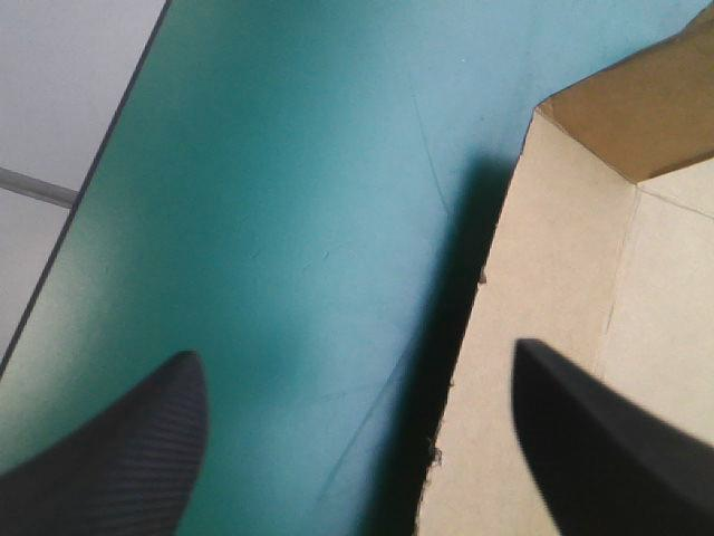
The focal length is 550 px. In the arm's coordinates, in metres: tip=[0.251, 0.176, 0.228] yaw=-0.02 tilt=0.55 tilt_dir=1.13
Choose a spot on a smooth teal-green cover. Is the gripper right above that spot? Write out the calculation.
Smooth teal-green cover: at (298, 145)
Where the gripper would land: (278, 349)
Error right in the picture ≈ 0.011 m
Error up in the picture ≈ 0.102 m
Picture right, in the arm's axes = (cos(yaw), sin(yaw)) = (cos(-0.02), sin(-0.02)) = (1.000, -0.020)
Picture up, in the arm's axes = (-sin(yaw), cos(yaw)) = (0.020, 1.000)
Move = error right × picture right + error up × picture up = 0.011 × (1.000, -0.020) + 0.102 × (0.020, 1.000) = (0.013, 0.102) m
Goal = tip + move = (0.251, 0.176) + (0.013, 0.102) = (0.264, 0.278) m
Distance to move = √(0.013² + 0.102²) = 0.103 m
Lined up (within 0.02 m)? 0.103 ≥ 0.02, so no
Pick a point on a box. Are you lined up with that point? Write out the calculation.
Box: at (600, 262)
Where the gripper would land: (278, 349)
Error right in the picture ≈ 0.182 m
Error up in the picture ≈ 0.042 m
Picture right, in the arm's axes = (cos(yaw), sin(yaw)) = (cos(-0.02), sin(-0.02)) = (1.000, -0.020)
Picture up, in the arm's axes = (-sin(yaw), cos(yaw)) = (0.020, 1.000)
Move = error right × picture right + error up × picture up = 0.182 × (1.000, -0.020) + 0.042 × (0.020, 1.000) = (0.183, 0.038) m
Goal = tip + move = (0.251, 0.176) + (0.183, 0.038) = (0.434, 0.214) m
Distance to move = √(0.183² + 0.038²) = 0.187 m
Lined up (within 0.02 m)? 0.187 ≥ 0.02, so no
